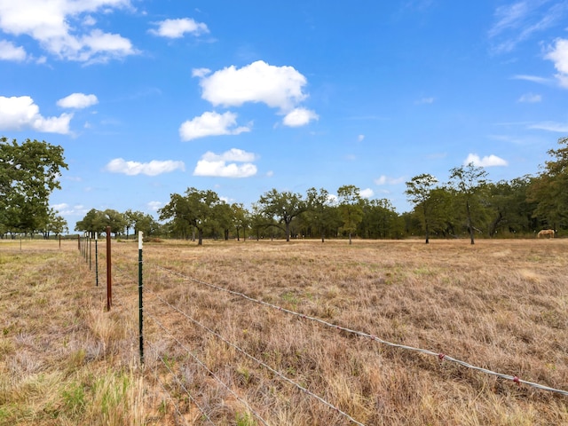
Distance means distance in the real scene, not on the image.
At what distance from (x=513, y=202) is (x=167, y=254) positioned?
276 feet

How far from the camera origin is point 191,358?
5.47 m

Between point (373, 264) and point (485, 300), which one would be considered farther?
point (373, 264)

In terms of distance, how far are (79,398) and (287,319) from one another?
14.6ft

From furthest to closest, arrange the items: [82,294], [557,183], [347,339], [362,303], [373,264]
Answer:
[557,183]
[373,264]
[82,294]
[362,303]
[347,339]

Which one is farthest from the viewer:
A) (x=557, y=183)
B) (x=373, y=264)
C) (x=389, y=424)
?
(x=557, y=183)

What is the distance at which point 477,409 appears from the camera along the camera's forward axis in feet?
12.5

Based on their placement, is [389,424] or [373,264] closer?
[389,424]

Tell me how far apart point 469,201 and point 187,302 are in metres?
47.2

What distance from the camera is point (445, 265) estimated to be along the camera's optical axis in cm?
1884

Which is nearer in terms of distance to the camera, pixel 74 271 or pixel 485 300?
pixel 485 300

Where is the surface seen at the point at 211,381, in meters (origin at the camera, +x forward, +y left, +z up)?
(4.71, 1.09, -2.54)

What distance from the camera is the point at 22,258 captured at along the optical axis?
25.6 meters

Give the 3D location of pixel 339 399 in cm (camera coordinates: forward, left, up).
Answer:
(394, -70, -236)

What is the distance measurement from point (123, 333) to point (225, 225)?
189 ft

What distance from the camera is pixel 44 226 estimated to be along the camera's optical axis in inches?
1056

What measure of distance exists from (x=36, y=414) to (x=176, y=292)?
23.5 feet

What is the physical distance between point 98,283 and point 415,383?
12910 millimetres

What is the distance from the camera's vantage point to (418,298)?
32.0 ft

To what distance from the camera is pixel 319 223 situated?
239ft

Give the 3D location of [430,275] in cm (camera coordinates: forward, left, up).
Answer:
(1451, -683, -291)

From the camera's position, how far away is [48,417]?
149 inches

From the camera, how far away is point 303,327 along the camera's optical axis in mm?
6871
